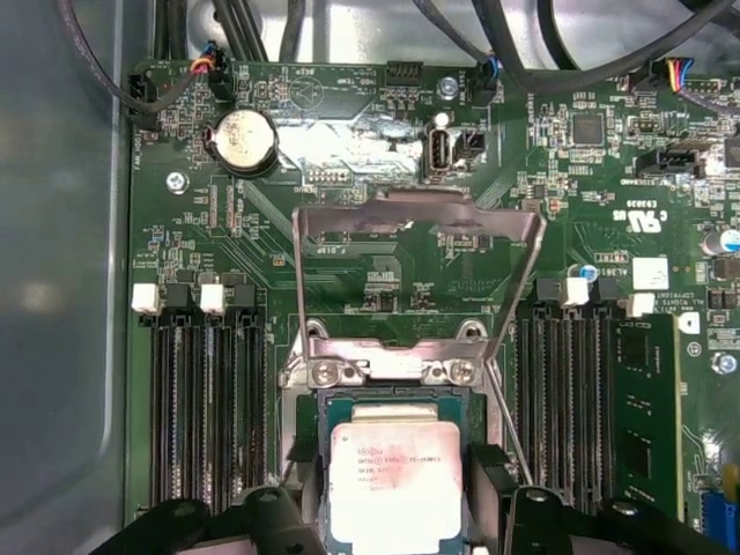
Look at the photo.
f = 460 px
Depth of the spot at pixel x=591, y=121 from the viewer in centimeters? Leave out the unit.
16.7
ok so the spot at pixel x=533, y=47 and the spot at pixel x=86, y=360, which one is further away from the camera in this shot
spot at pixel x=533, y=47
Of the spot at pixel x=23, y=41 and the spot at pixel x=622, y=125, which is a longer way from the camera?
spot at pixel x=622, y=125
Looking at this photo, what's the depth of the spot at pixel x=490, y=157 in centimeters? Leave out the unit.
16.5
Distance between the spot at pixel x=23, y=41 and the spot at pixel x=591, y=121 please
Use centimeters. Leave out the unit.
17.5
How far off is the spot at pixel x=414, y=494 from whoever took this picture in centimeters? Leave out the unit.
14.9
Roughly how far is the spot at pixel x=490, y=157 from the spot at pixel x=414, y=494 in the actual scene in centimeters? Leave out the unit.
11.9
